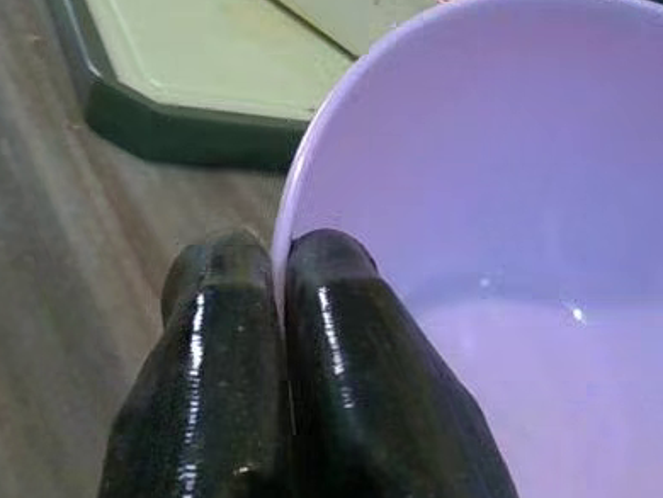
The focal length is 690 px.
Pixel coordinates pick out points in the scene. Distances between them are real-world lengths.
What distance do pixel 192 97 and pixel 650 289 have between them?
6.78 inches

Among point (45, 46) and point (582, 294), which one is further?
point (45, 46)

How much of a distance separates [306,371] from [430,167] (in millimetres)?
81

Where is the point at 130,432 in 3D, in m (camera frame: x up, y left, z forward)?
(-0.017, 0.018, 0.062)

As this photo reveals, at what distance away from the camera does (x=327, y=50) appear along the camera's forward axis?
354mm

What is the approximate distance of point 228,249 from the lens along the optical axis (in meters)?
0.087

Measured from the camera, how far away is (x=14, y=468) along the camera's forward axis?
148mm

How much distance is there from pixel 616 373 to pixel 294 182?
102 mm

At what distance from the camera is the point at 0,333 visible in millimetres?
172

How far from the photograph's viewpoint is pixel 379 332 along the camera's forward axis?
2.81 inches

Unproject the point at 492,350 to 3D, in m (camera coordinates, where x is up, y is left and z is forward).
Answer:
(-0.022, -0.035, 0.157)

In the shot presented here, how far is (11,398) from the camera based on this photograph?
6.31 inches

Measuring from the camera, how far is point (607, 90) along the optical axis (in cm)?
14.9

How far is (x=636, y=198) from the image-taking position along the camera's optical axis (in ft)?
0.531

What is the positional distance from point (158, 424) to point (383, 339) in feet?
0.078

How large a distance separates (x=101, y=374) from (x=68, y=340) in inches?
0.54

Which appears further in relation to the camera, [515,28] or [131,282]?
[131,282]

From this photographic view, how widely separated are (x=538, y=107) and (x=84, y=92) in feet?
0.586

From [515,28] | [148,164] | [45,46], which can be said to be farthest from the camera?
[45,46]

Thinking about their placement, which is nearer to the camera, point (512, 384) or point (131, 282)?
point (512, 384)

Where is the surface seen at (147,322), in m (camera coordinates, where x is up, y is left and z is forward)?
(-0.021, 0.053, 0.196)

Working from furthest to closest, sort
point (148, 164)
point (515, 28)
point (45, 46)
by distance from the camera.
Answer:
1. point (45, 46)
2. point (148, 164)
3. point (515, 28)

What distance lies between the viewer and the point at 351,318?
0.239 feet
